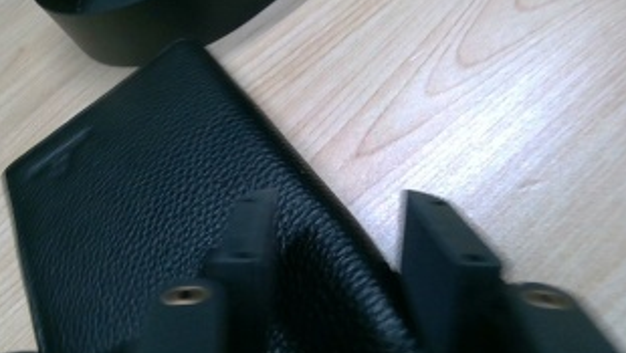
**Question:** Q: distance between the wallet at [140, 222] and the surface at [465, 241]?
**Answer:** It's about 9.4 cm.

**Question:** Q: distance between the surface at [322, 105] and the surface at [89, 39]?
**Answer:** It's about 12.1 cm.

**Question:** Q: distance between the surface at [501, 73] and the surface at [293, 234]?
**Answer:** It's about 8.8 cm.

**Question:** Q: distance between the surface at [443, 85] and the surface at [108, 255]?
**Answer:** It's about 11.7 cm.

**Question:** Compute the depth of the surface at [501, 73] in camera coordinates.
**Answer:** Around 14.1 cm.

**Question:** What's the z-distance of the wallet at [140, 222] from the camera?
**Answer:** Roughly 12.8 cm.

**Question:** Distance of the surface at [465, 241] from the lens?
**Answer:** Looks like 7.6 cm.

